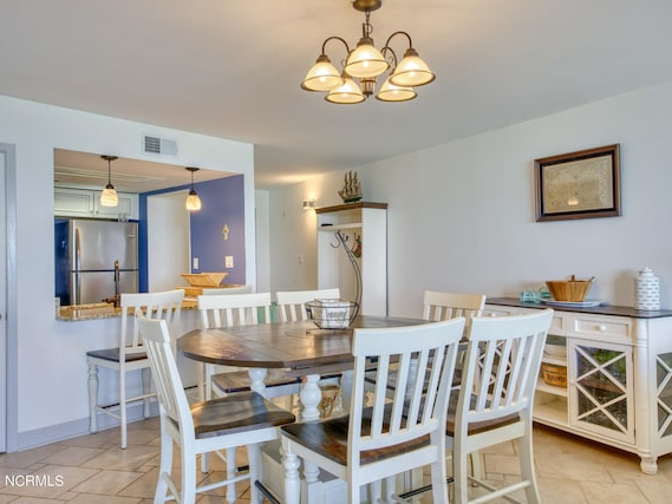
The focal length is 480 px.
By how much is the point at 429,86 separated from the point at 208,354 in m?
2.08

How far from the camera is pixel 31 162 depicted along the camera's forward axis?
10.2ft

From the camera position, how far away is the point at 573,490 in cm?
245

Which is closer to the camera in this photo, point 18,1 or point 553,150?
point 18,1

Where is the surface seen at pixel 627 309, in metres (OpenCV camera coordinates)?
(1.77, 0.35, 2.90)

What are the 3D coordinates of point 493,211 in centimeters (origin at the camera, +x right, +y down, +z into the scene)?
(132, -34, 400)

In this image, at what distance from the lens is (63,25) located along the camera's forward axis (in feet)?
6.88

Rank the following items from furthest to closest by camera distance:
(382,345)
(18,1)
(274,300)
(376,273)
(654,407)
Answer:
(274,300)
(376,273)
(654,407)
(18,1)
(382,345)

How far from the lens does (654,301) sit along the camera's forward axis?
9.26 ft

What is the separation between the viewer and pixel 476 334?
165cm

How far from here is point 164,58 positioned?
2.46 m

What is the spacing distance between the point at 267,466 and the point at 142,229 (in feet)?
14.2

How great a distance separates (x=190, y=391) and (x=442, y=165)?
9.83 ft

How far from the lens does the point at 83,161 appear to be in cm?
381

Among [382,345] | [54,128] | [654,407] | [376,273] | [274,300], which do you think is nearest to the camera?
[382,345]

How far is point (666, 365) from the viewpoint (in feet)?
8.80

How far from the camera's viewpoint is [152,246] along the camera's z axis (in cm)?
577

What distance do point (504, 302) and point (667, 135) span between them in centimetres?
144

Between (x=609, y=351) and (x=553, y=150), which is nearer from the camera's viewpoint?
(x=609, y=351)

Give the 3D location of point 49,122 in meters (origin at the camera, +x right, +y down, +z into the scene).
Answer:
(-1.91, -0.87, 3.18)

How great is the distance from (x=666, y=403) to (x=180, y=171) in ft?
13.0

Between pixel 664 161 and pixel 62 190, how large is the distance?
5.65 m
